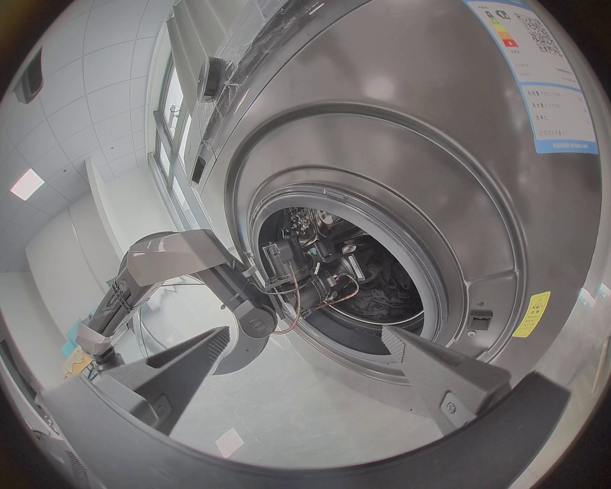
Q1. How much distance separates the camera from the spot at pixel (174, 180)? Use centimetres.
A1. 252.4 centimetres

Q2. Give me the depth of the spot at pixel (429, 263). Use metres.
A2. 0.112 metres

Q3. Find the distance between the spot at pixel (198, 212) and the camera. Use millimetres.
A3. 2148 millimetres

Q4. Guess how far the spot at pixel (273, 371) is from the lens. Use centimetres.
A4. 60.3 centimetres

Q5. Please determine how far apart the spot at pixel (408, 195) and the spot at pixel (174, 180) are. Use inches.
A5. 146.8 inches

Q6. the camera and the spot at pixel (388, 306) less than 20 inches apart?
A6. Yes

